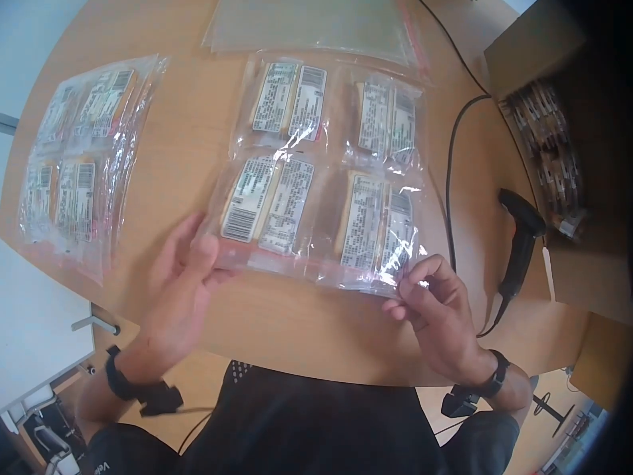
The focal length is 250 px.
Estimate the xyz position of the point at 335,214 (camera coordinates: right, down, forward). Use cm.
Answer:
(2.0, -2.5, 26.1)

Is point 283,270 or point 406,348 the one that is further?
point 406,348

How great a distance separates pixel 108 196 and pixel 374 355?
406mm

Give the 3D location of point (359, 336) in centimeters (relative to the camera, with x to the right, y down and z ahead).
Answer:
(6.0, 12.6, 29.8)

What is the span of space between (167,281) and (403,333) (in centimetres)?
30.3

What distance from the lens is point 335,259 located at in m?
0.245

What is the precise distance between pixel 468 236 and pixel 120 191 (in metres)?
0.475

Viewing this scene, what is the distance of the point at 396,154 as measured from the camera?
0.920ft

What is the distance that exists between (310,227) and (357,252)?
5.5 cm

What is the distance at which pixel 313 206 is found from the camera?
26.2cm

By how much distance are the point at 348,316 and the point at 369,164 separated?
18.6cm

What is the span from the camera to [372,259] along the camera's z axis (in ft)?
0.808

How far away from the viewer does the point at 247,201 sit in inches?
9.54

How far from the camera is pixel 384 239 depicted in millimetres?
252

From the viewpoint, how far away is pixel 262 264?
0.232 m

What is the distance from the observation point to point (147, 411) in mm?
189

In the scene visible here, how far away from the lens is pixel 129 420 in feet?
0.580

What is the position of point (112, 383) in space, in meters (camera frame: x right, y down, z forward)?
(-0.221, 0.168, 0.167)

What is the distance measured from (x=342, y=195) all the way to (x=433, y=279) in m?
0.139

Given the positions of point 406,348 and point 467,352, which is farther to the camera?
point 406,348
